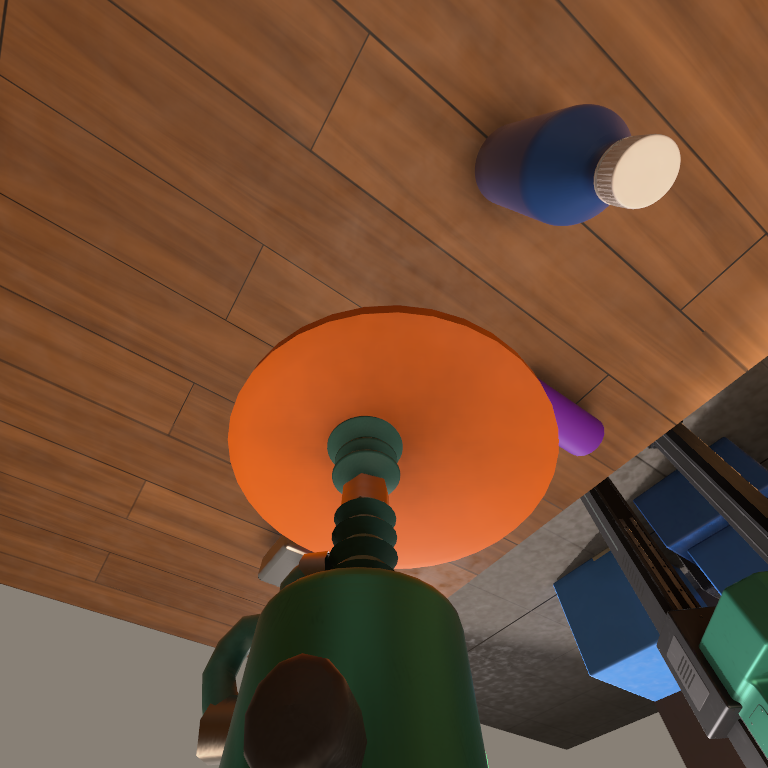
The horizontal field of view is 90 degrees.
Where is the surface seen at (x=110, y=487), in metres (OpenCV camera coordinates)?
(-0.488, 0.185, 0.682)

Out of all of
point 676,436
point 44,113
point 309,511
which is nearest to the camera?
point 309,511

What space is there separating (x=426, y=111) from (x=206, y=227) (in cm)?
28.5

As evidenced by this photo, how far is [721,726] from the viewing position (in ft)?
2.351

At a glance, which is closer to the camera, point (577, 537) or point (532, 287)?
point (532, 287)

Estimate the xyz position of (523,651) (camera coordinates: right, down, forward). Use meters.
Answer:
(0.985, 1.888, 2.699)

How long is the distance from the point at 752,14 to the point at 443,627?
60.8 cm

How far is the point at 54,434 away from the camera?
0.622 m

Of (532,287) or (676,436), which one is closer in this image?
(532,287)

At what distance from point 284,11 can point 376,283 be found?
275 mm

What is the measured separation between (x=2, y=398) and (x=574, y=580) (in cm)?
255.7

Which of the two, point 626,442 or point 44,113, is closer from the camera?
point 44,113

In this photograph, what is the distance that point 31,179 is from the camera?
43.7cm

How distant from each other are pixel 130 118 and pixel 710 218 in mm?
671

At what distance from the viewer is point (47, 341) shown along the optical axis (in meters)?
0.539

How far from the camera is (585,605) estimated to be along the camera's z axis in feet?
6.759

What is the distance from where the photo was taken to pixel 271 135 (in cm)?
41.6

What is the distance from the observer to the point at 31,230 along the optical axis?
46.4cm

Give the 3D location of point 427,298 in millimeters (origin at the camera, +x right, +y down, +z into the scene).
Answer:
(58, -114, 510)

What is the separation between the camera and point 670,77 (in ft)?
1.288

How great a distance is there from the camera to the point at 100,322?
0.525 metres

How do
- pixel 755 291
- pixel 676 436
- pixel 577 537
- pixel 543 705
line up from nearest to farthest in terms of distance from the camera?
1. pixel 755 291
2. pixel 676 436
3. pixel 577 537
4. pixel 543 705

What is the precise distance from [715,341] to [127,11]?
2.608ft
